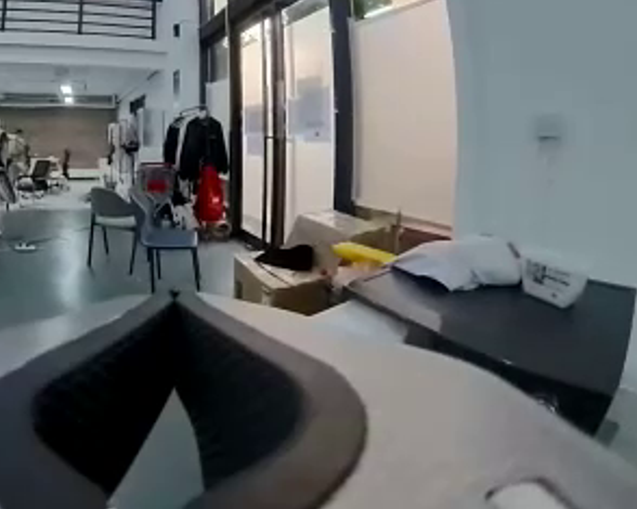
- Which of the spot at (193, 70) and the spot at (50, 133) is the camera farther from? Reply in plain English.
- The spot at (50, 133), I'd say.
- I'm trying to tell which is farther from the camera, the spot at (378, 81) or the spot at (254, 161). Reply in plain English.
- The spot at (254, 161) is the farther one.
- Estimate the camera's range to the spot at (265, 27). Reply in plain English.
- 2.51 m, roughly.
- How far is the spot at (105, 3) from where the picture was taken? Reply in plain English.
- Somewhere near 3.08 m.
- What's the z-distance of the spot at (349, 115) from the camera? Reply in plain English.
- I'd estimate 2.17 m.
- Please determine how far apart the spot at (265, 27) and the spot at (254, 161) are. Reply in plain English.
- roughly 1.31 m
